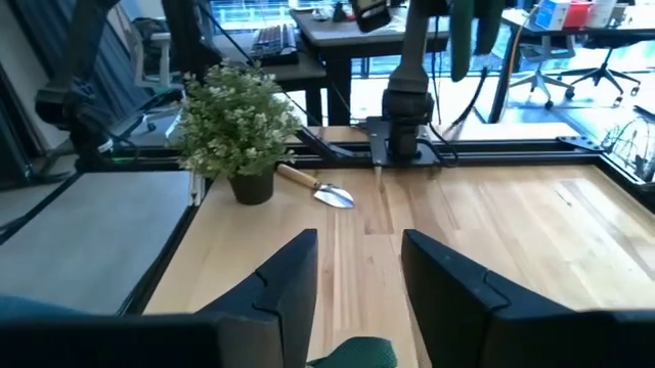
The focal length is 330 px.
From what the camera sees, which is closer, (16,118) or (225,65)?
(225,65)

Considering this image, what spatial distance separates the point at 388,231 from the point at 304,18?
36.93 inches

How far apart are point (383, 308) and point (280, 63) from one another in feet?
2.72

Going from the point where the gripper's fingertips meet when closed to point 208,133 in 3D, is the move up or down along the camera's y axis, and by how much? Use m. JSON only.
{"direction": "up", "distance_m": 0.086}

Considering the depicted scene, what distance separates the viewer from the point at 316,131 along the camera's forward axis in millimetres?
776

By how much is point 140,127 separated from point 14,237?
134.3 centimetres

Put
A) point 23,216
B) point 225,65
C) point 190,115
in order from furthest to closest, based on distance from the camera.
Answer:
1. point 23,216
2. point 225,65
3. point 190,115

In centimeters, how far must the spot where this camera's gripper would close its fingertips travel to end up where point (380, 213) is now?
43.1

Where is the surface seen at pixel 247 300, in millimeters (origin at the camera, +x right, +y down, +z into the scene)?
(-16, 22, 61)

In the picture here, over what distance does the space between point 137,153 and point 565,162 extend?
84.5 cm

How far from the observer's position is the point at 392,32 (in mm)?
927

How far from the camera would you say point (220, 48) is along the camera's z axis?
53.3 centimetres

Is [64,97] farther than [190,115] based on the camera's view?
Yes

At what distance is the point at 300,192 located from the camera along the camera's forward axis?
0.58m

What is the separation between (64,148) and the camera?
250.3 cm

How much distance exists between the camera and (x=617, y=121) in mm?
2707

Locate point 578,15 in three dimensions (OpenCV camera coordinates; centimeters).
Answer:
(141.8, -97.7, 190.3)

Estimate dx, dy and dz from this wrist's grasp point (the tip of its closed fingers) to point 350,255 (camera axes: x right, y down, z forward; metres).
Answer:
(0.011, 0.081, 0.353)

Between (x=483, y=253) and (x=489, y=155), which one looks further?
(x=489, y=155)

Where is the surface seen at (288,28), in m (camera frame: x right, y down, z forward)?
(-0.179, -0.597, 1.263)

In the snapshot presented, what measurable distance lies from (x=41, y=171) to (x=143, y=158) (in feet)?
7.42

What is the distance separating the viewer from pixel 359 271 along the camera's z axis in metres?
0.44

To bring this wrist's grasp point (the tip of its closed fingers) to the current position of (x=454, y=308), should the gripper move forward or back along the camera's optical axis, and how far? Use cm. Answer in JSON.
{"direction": "back", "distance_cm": 3.9}

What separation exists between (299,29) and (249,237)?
91.5cm

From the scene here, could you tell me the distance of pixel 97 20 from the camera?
592mm

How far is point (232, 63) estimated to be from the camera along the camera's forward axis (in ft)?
1.61

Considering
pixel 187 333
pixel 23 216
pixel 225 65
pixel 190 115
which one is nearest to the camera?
pixel 187 333
